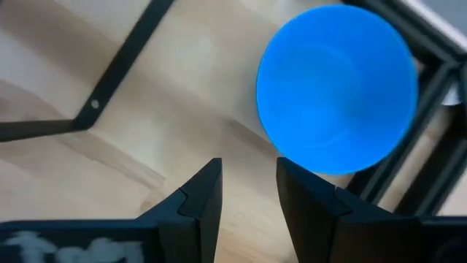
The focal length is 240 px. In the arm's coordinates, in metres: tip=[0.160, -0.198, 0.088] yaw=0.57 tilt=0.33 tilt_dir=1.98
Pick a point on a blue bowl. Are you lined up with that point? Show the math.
Blue bowl: at (338, 93)
Where the gripper would land: (238, 147)
Gap right in the image ≈ 0.090 m
Gap up in the image ≈ 0.048 m
Image right, in the arm's axes = (cos(yaw), sin(yaw)) = (cos(0.57), sin(0.57)) = (0.842, 0.540)
Image up, in the arm's axes = (-sin(yaw), cos(yaw)) = (-0.540, 0.842)
Move = gap right * image right + gap up * image up = 0.090 * (0.842, 0.540) + 0.048 * (-0.540, 0.842) = (0.050, 0.089) m
New position = tip + move = (0.160, -0.198) + (0.050, 0.089) = (0.210, -0.109) m
Distance to move = sqrt(0.050^2 + 0.089^2) = 0.102 m
Lined up (within 0.02 m)? 0.102 >= 0.02, so no
